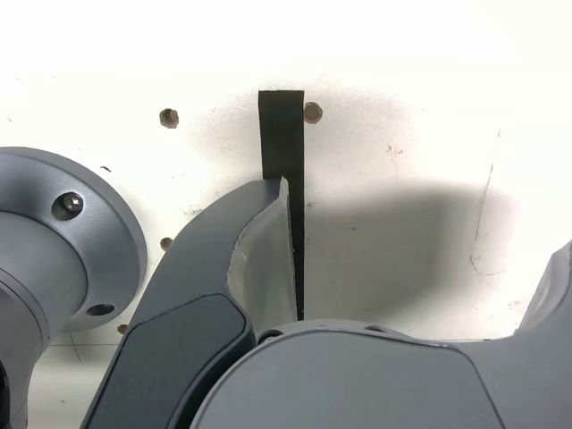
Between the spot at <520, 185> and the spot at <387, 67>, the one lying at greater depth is the spot at <520, 185>.
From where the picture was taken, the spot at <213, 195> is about 17.2 cm away.
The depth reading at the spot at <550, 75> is 14.9 cm.
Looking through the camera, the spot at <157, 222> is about 17.8 cm away.
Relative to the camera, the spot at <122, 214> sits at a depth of 16.9 cm.
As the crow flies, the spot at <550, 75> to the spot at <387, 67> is 7.1 cm.
